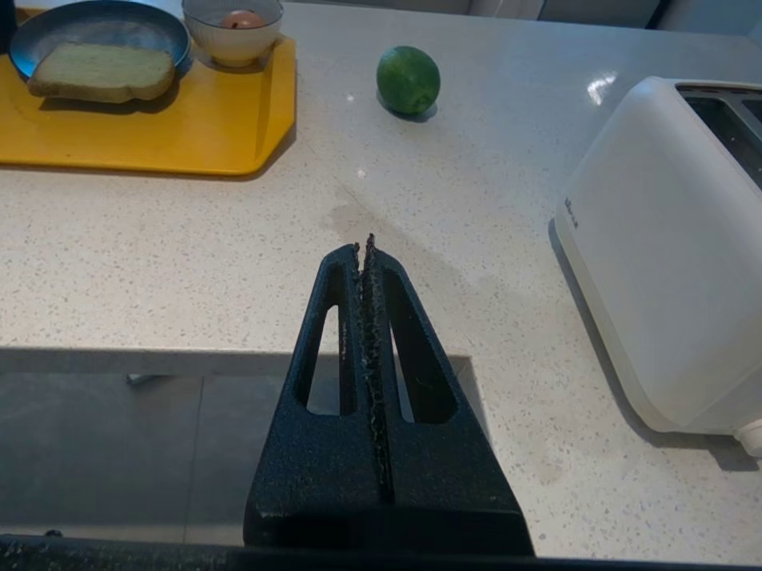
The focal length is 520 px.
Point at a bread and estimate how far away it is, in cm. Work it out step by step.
Pixel: (95, 73)
Opposite edges: (36, 69), (173, 78)
Size in the image = √((173 - 36)² + (78 - 69)²) = 137 px
True size ≈ 13.8 cm
Distance from the camera = focal length × true size / size in the image = 520 × 13.8 / 137 = 52.4 cm
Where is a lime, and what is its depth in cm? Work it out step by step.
Pixel: (408, 70)
Opposite edges: (408, 46), (408, 114)
Size in the image = 114 - 46 = 68 px
True size ≈ 7.2 cm
Distance from the camera = focal length × true size / size in the image = 520 × 7.2 / 68 = 55.1 cm
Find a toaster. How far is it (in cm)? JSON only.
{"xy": [688, 209], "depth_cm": 31.4}
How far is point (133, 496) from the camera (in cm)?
112.7
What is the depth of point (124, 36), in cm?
62.1
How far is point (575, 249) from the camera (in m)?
0.432
